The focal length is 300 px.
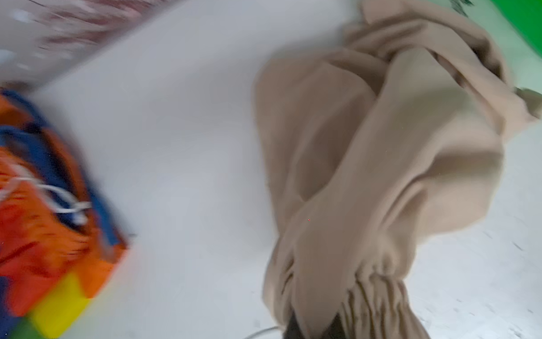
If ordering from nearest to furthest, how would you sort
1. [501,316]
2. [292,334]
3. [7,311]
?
[292,334]
[501,316]
[7,311]

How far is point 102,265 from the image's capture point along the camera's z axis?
0.393 metres

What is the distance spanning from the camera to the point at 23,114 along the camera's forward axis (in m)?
0.475

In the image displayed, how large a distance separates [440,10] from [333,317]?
14.35 inches

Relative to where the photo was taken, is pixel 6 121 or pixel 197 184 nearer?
pixel 197 184

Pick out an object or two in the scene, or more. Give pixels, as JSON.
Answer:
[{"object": "beige shorts", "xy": [372, 146]}]

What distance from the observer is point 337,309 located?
8.8cm

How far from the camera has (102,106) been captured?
46.7cm

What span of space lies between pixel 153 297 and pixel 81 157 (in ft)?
0.694

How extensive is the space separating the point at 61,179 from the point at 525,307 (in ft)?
1.835

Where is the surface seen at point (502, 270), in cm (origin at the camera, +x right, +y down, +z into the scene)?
(24.2, 9.9, 29.2)

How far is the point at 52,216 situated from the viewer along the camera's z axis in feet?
1.346

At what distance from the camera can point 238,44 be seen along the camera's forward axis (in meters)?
0.416

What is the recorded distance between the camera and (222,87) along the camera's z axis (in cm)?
41.4

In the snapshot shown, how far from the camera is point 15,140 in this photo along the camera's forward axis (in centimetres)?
42.4

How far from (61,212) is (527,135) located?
55.1 cm

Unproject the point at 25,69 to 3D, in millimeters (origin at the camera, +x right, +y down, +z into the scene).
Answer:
(-373, -146, 515)
